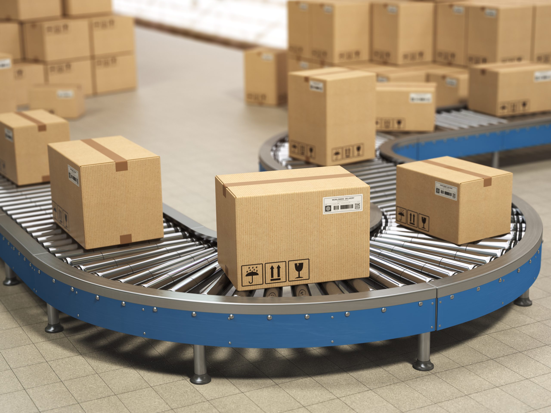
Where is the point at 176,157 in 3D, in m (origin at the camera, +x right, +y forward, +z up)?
(-1.00, 7.16, 0.49)

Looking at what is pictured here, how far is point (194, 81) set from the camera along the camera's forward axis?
11.0m

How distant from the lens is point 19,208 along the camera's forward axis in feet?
14.5

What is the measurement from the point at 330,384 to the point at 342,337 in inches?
9.5

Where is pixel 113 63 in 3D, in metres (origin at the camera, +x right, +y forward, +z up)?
(-2.29, 10.05, 2.03)

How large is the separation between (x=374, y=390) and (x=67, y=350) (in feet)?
4.87

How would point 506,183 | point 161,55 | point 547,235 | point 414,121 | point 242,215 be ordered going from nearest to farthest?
point 242,215 < point 506,183 < point 547,235 < point 414,121 < point 161,55

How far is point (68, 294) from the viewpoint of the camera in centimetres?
333

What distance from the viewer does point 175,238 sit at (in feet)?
12.8

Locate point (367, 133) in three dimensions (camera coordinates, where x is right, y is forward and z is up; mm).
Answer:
(675, 5180, 532)

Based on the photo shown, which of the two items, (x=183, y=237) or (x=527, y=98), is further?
(x=527, y=98)

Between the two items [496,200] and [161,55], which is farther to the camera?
[161,55]

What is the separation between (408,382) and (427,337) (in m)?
0.23

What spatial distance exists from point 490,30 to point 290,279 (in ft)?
17.3

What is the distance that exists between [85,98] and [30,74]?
85 cm

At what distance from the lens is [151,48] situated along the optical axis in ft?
47.1

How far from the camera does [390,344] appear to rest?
11.4 feet

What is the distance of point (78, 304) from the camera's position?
3.29m

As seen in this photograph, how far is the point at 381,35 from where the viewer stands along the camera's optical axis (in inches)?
319

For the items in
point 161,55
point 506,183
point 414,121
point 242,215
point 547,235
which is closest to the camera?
point 242,215

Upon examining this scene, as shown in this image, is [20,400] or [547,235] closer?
[20,400]

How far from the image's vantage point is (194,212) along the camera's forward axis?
552 cm

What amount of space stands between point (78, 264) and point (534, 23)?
235 inches
